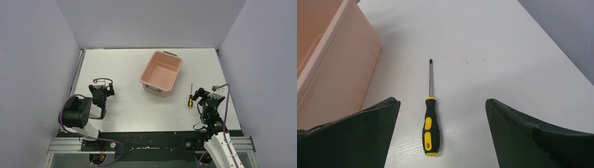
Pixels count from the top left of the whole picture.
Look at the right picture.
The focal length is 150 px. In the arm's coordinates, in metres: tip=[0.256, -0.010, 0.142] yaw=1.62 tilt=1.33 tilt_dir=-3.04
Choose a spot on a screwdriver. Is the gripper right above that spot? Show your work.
Screwdriver: at (430, 127)
Spot straight below the gripper: (457, 126)
Offset right in the picture ≈ -0.043 m
Offset up in the picture ≈ -0.005 m
Picture right, in the arm's axes = (cos(yaw), sin(yaw)) = (cos(1.62), sin(1.62)) = (-0.049, 0.999)
Picture up, in the arm's axes = (-sin(yaw), cos(yaw)) = (-0.999, -0.049)
Move = offset right × picture right + offset up × picture up = -0.043 × (-0.049, 0.999) + (-0.005) × (-0.999, -0.049) = (0.007, -0.043) m
Goal = tip + move = (0.256, -0.010) + (0.007, -0.043) = (0.263, -0.053) m
Distance to move = √(0.007² + (-0.043)²) = 0.044 m
Lined up (within 0.02 m)? 0.044 ≥ 0.02, so no
